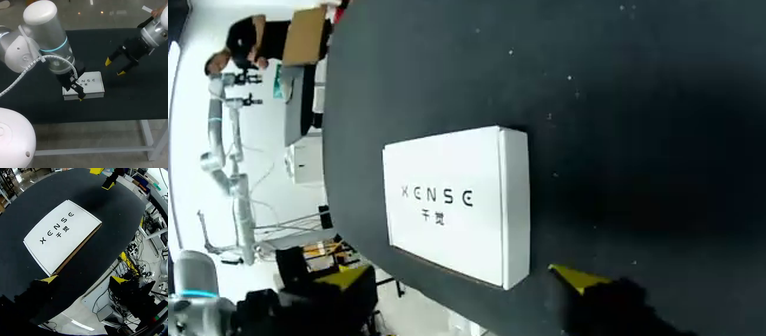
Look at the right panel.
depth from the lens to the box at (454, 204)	24.5 centimeters
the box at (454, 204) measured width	14.8 centimeters
